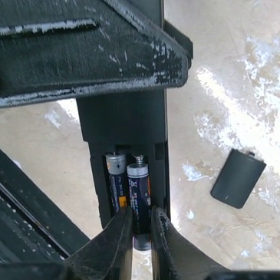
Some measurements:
To fit around the cover at pixel (238, 179), the fingers should spread 3.9 centimetres.
The 3D distance between the cover at pixel (238, 179) and the table at pixel (277, 103) comes to 8.4 centimetres.
The longest measurement of the cover at pixel (238, 179) is around 5.9 centimetres.
